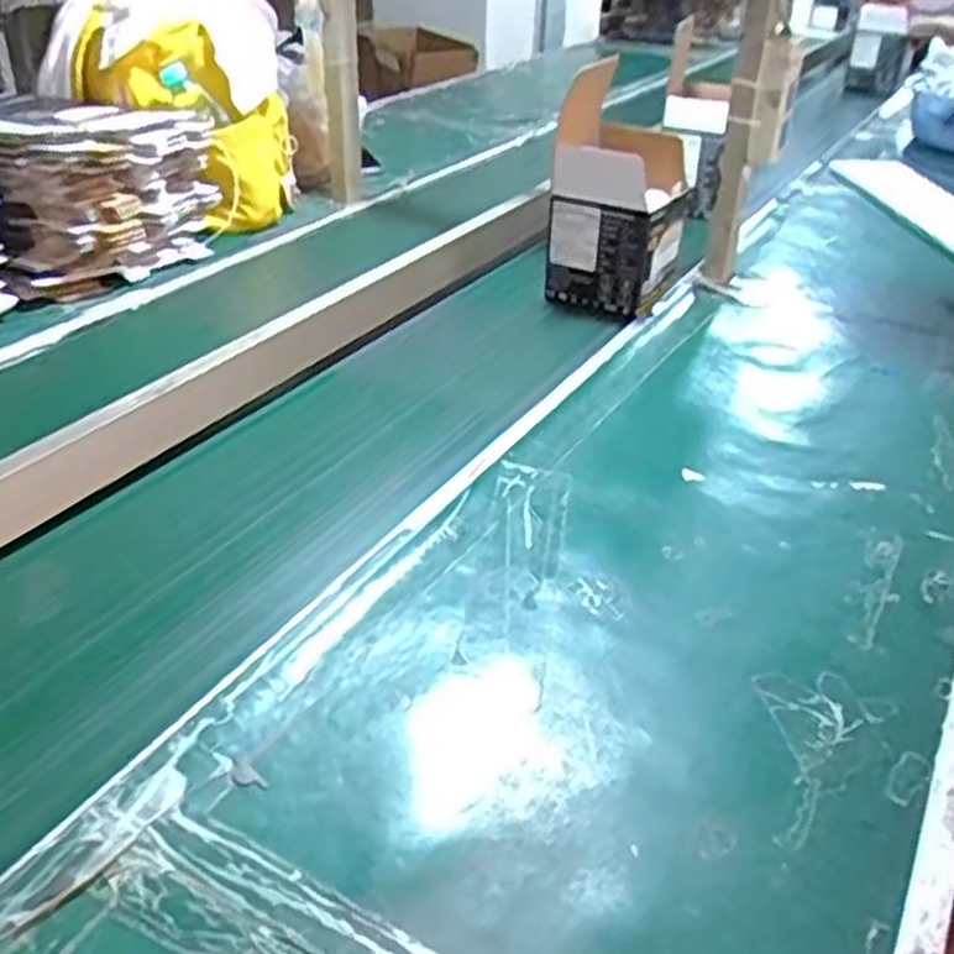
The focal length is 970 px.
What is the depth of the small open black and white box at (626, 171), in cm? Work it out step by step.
Opposite edges: (618, 56), (601, 314)
Physical size ≈ 29.5 cm
Size in pixels = √((618 - 601)² + (314 - 56)²) = 259 px
Depth = focal length × physical size / size in pixels = 970 × 29.5 / 259 = 110.5 cm
